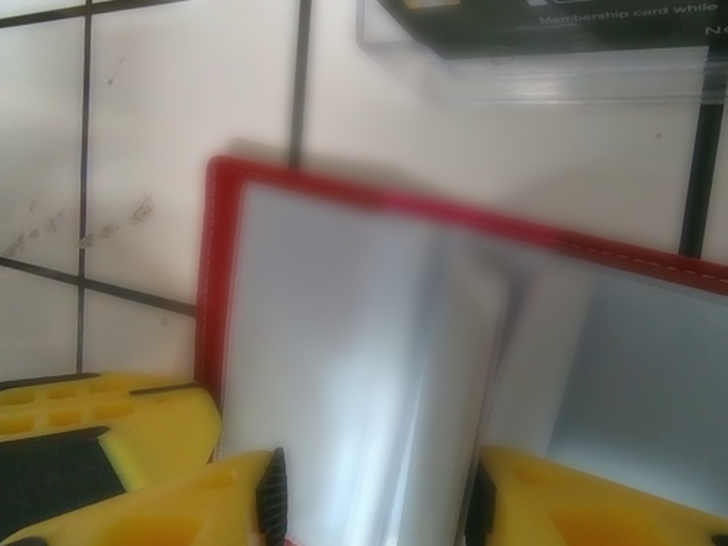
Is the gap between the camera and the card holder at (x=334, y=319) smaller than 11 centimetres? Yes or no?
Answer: no
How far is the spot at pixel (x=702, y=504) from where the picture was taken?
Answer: 10.9 centimetres
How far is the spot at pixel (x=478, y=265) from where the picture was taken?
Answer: 12.9 centimetres
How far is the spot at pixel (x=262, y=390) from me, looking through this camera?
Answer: 16.2 centimetres
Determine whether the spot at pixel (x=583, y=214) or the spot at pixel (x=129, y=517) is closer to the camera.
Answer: the spot at pixel (x=129, y=517)
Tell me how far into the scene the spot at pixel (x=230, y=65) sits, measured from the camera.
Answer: 17.2 centimetres
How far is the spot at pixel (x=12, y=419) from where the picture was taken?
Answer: 14.9 centimetres
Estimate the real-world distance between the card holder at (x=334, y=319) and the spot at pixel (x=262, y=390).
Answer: 3.3 centimetres
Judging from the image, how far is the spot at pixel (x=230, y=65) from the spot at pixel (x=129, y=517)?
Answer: 13.7 centimetres
